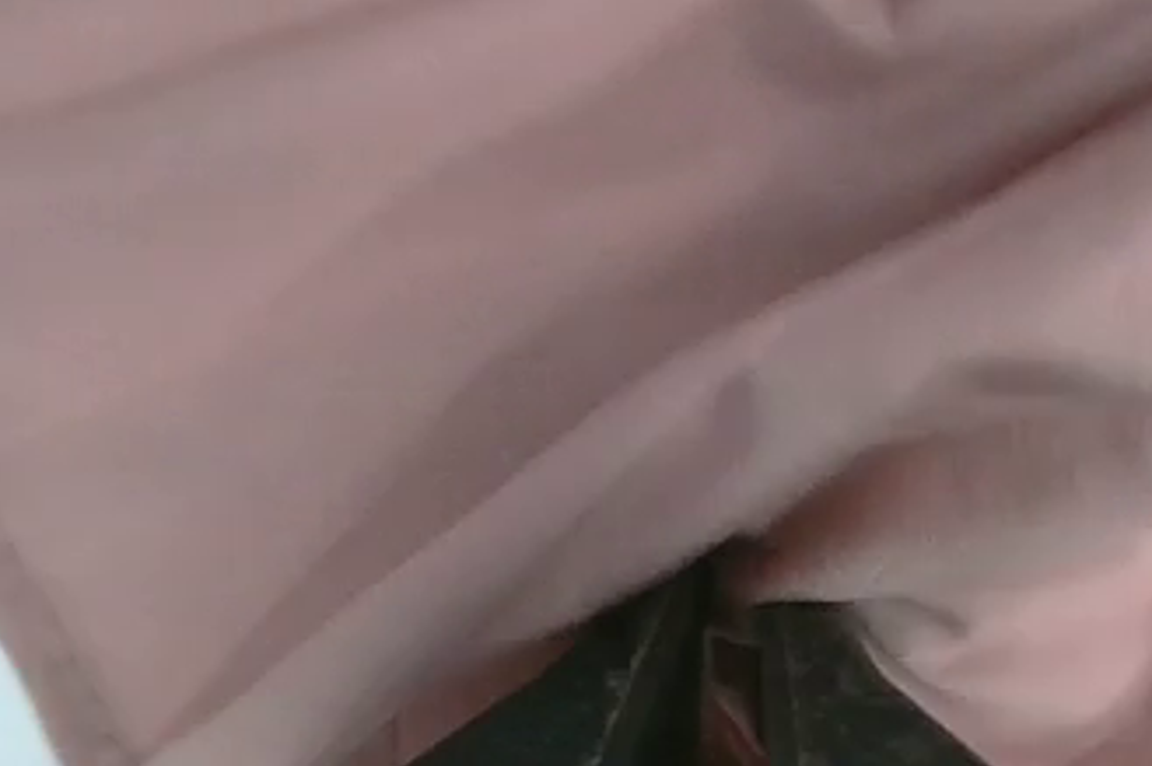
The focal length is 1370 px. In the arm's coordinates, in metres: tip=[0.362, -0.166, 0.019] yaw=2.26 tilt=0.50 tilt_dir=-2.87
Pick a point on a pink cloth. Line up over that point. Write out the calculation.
Pink cloth: pixel (877, 103)
Spot straight below the gripper: (726, 584)
Offset right in the picture ~ 0.013 m
Offset up in the picture ~ 0.052 m
Picture right, in the arm's axes = (cos(yaw), sin(yaw)) = (cos(2.26), sin(2.26)) = (-0.636, 0.772)
Picture up, in the arm's axes = (-sin(yaw), cos(yaw)) = (-0.772, -0.636)
Move = offset right * picture right + offset up * picture up = 0.013 * (-0.636, 0.772) + 0.052 * (-0.772, -0.636) = (-0.048, -0.023) m
Target = tip + move = (0.362, -0.166) + (-0.048, -0.023) = (0.314, -0.189) m
Length of the move = sqrt((-0.048)**2 + (-0.023)**2) = 0.053 m
Lined up before the move (within 0.02 m)? 0.053 >= 0.02, so no
